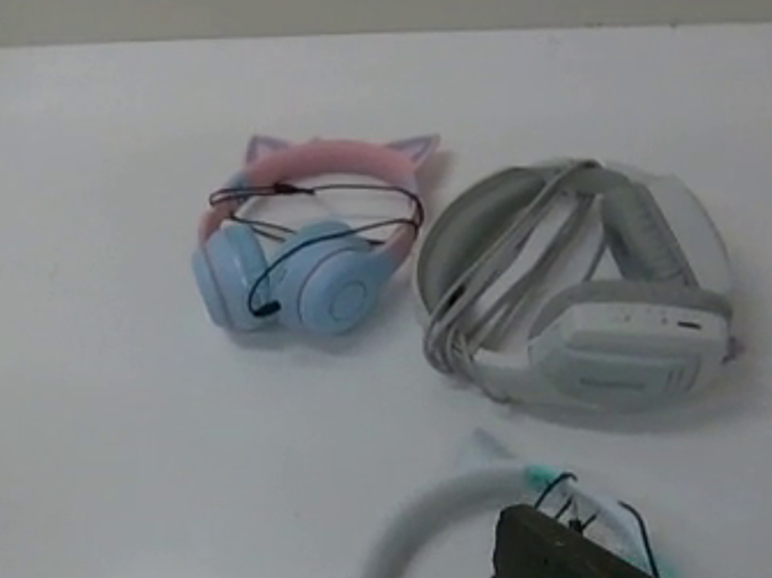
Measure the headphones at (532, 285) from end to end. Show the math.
Physical size ≈ 20.5 cm
Endpoints: (415, 285), (731, 285)
Size in the image = 731 - 415 = 316 px
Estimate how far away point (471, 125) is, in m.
0.77
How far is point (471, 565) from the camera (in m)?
0.57
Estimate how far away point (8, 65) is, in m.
1.03
